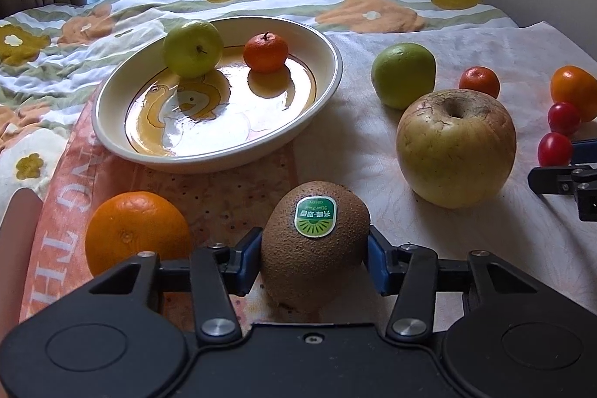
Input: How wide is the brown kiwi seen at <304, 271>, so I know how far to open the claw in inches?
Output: 1.7
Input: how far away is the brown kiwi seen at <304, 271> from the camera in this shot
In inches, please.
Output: 4.8
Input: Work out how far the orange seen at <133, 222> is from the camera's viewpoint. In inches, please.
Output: 5.2
